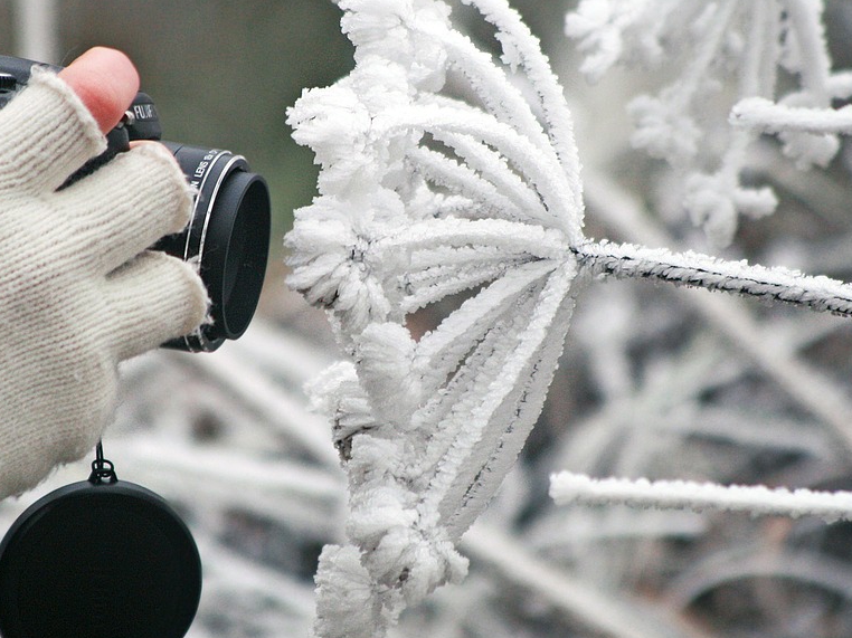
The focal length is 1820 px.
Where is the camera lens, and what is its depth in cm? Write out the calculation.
Position in the image: (223, 240)
Edge pixels: (219, 149), (225, 339)
Size in pixels = √((225 − 219)² + (339 − 149)²) = 190 px
Actual size ≈ 6.0 cm
Depth = focal length × actual size / size in pixels = 1820 × 6.0 / 190 = 57.5 cm
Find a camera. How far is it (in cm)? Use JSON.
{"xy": [207, 170], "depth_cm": 57.1}
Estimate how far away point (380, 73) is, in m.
0.48
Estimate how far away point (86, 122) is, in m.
0.53
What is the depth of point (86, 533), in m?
0.57
